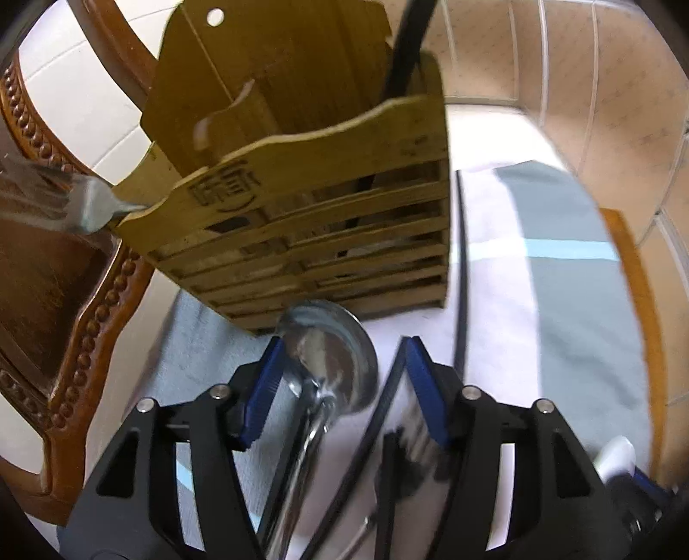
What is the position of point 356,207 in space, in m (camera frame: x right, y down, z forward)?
(0.005, -0.024, 0.093)

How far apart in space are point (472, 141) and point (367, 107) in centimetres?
116.3

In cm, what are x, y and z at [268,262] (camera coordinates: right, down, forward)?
(-3.4, -0.6, 11.8)

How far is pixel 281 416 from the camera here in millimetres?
148

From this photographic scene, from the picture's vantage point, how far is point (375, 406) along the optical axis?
13.6 centimetres

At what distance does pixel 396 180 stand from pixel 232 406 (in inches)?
3.64

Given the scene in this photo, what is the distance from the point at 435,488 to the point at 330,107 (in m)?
0.200

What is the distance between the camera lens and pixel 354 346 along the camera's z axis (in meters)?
0.128

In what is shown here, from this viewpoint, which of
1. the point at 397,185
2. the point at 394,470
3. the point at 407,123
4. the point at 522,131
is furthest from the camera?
the point at 522,131

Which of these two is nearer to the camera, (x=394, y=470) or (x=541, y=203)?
(x=394, y=470)

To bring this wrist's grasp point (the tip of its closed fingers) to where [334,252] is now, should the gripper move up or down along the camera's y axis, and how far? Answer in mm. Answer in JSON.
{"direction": "up", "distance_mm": 45}

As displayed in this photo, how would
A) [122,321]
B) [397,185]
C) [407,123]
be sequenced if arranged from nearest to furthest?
1. [407,123]
2. [397,185]
3. [122,321]

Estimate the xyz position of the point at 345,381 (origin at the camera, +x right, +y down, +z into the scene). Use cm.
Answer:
(0.1, 5.6, 13.2)

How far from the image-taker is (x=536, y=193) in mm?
168

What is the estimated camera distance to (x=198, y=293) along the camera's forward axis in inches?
5.44

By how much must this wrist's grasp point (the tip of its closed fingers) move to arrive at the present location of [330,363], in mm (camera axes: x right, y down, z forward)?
(-7, 12, 2)

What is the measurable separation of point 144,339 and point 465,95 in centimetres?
175.6

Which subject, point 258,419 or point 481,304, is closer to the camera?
point 258,419

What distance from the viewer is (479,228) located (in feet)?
0.575

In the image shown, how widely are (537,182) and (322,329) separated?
213 mm

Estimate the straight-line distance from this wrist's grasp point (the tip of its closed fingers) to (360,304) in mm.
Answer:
30

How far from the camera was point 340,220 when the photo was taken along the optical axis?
98mm

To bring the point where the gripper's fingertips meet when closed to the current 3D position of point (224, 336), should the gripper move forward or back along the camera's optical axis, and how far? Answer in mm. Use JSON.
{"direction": "forward", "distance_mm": 67}

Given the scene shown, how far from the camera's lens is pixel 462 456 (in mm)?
52

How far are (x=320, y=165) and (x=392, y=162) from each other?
0.073 feet

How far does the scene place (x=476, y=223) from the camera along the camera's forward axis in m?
0.178
